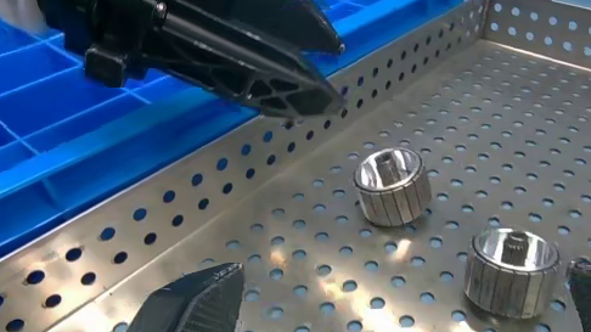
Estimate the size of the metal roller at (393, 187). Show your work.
True size ≈ 4.2 cm
Endpoints: (382, 150), (404, 224)
Apparent size = √((404 − 382)² + (224 − 150)²) = 77 px
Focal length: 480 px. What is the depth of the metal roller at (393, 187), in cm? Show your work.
Distance = focal length × true size / apparent size = 480 × 4.2 / 77 = 26.2 cm
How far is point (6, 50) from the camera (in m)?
0.361
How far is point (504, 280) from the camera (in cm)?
19.5
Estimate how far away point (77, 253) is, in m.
0.208
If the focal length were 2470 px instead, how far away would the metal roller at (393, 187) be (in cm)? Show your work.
Distance = focal length × true size / apparent size = 2470 × 4.2 / 77 = 134.7 cm
